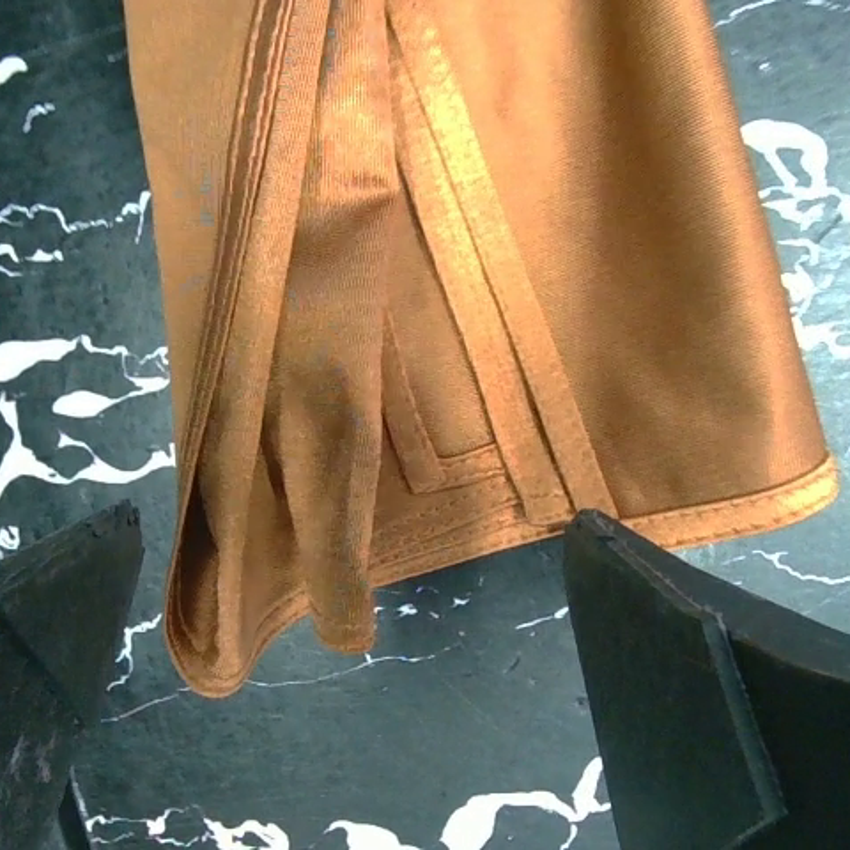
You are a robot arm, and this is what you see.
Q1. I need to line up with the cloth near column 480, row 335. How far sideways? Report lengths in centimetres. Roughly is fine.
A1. Maybe 3 centimetres to the right.

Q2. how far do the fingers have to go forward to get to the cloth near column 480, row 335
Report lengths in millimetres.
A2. Approximately 46 millimetres.

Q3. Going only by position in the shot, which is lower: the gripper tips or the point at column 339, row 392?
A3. The gripper tips are lower in the shot.

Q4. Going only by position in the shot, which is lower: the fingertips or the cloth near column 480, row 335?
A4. In the shot, the fingertips appear lower than the cloth near column 480, row 335.

